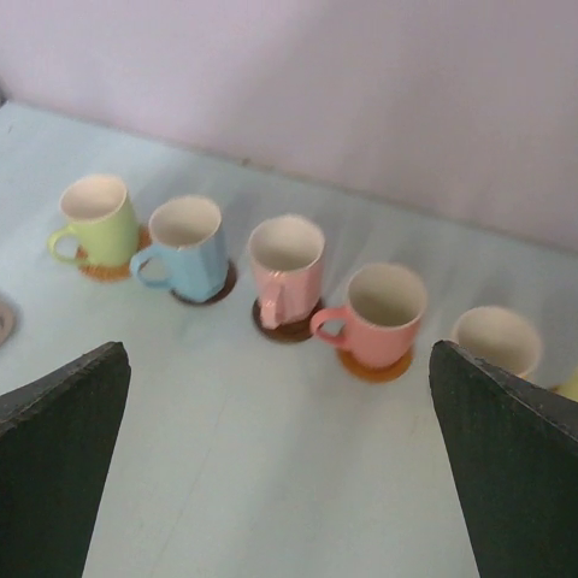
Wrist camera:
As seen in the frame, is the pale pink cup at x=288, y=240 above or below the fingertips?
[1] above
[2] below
1
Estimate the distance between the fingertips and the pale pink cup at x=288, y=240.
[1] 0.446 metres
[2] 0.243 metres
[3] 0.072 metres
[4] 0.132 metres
1
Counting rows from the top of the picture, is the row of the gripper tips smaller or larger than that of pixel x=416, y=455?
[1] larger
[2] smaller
2
